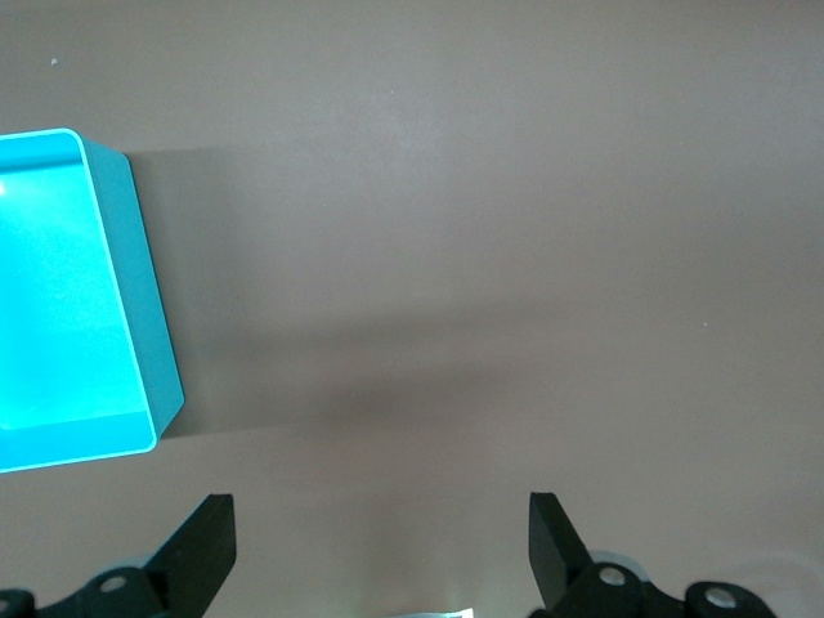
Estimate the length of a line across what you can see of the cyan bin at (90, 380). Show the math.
True size ≈ 33.0 cm
Opposite edges: (92, 142), (92, 458)
Apparent size = 458 − 142 = 316 px
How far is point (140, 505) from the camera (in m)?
0.630
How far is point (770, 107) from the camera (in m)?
0.559
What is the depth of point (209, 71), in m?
0.515
